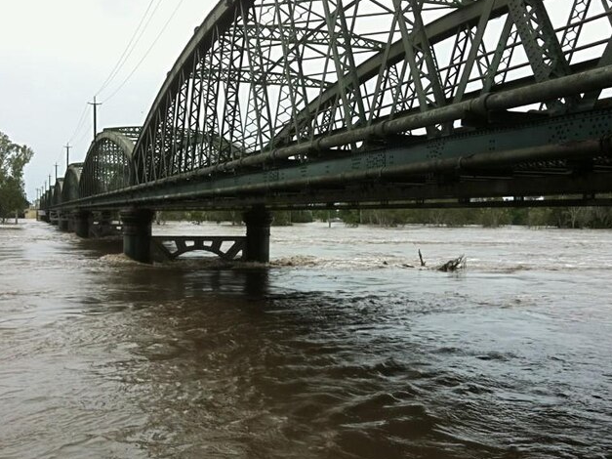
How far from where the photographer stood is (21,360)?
10.7m

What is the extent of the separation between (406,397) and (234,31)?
54.8ft

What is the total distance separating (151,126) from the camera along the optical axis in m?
37.7

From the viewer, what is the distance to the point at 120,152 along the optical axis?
56.5m

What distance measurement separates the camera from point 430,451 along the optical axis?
692cm

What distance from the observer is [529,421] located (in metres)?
8.03

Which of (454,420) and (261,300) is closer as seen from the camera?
(454,420)

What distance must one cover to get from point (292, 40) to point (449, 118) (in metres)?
8.19

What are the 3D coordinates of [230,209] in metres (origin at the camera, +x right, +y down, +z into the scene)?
(-4.10, -1.09, 32.52)

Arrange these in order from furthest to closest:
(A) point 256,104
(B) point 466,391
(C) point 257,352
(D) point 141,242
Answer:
(D) point 141,242 > (A) point 256,104 > (C) point 257,352 > (B) point 466,391

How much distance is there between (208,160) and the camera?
22846 millimetres

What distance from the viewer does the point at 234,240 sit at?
3589 cm

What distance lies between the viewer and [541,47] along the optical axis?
7874 mm

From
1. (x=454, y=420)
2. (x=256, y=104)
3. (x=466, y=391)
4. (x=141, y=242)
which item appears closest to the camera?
(x=454, y=420)

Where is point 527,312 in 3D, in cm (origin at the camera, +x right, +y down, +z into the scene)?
(660, 249, 1800)

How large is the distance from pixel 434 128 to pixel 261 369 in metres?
5.34

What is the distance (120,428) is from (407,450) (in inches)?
138

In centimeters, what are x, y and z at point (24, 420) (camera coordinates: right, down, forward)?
(-359, 244, 758)

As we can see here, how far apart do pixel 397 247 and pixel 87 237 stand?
3945cm

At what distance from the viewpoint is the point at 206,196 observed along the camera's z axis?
25.1m

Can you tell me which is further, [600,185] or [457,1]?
[457,1]

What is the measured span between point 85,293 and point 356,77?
1335 centimetres

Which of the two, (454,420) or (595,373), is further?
(595,373)
